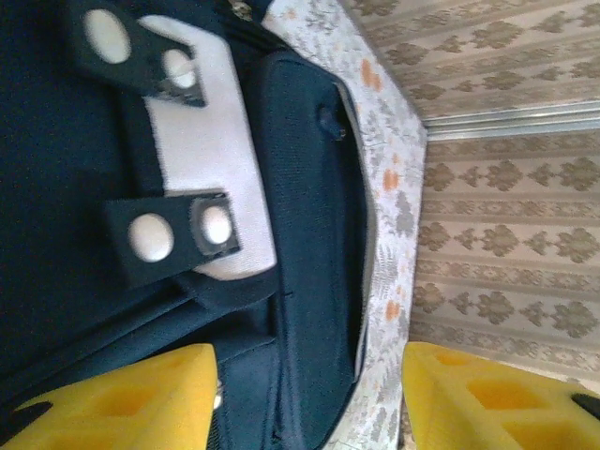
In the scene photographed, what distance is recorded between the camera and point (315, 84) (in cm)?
22.1

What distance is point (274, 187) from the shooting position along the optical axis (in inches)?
6.96

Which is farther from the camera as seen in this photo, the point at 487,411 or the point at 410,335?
the point at 410,335

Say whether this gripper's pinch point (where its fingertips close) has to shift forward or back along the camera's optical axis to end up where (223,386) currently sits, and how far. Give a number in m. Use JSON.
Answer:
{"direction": "forward", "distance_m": 0.052}

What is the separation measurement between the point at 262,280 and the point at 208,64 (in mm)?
93

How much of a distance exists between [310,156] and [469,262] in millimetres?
690

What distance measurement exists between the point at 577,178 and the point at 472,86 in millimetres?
276

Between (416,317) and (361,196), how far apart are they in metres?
0.643

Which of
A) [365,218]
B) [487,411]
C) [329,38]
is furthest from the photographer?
[329,38]

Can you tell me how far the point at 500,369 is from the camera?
7.3 cm

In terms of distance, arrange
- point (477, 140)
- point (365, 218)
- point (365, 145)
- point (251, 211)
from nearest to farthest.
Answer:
1. point (251, 211)
2. point (365, 218)
3. point (365, 145)
4. point (477, 140)

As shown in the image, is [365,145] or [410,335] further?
[410,335]

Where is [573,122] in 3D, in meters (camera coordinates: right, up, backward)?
(0.536, 0.205, -0.717)

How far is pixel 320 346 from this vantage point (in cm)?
22.1

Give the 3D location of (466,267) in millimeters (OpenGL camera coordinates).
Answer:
(357, -92, -795)

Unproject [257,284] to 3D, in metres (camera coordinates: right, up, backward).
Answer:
(-0.019, -0.024, -0.150)

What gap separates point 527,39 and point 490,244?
0.400m

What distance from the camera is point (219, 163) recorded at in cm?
14.6

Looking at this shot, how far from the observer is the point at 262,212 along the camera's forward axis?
165 millimetres

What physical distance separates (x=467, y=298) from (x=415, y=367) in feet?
2.573

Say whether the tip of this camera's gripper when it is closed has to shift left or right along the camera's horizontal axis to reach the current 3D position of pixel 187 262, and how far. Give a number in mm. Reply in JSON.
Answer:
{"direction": "left", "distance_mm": 39}

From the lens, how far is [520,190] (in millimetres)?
762

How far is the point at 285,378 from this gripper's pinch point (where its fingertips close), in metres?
0.100

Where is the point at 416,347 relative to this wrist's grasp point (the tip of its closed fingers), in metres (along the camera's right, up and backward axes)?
(0.024, 0.006, 0.010)

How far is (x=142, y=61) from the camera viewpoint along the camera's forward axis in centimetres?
11.9

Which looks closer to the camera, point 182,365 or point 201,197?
point 182,365

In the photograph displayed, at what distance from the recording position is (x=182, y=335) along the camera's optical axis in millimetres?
135
